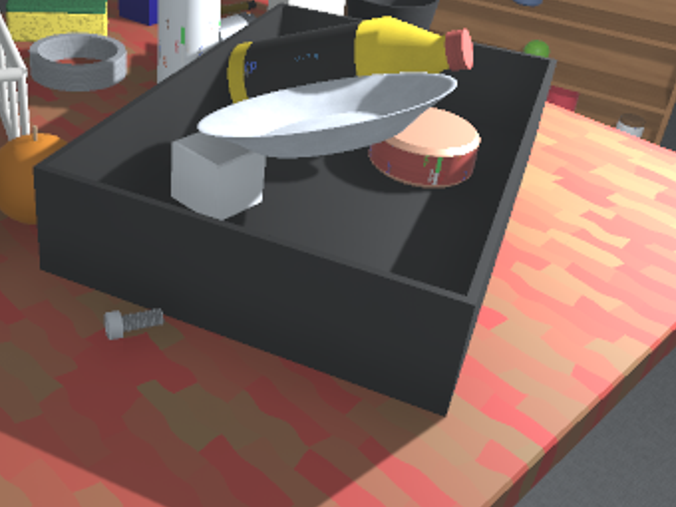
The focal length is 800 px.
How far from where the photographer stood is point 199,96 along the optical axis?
63.1 centimetres

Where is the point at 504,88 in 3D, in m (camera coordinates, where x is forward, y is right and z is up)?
(0.725, 0.147, 0.149)

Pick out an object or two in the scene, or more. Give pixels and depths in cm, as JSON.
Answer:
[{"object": "sponge", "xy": [54, 12], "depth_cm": 78.2}]

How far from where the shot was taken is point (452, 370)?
16.71 inches

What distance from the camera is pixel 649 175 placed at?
707 mm

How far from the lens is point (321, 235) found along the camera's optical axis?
562 millimetres

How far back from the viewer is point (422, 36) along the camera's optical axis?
23.84 inches

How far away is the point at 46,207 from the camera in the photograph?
18.26 inches

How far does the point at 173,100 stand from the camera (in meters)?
0.589

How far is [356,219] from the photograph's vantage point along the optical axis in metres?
0.585

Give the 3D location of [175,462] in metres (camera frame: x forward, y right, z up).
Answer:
(0.391, -0.079, -0.099)
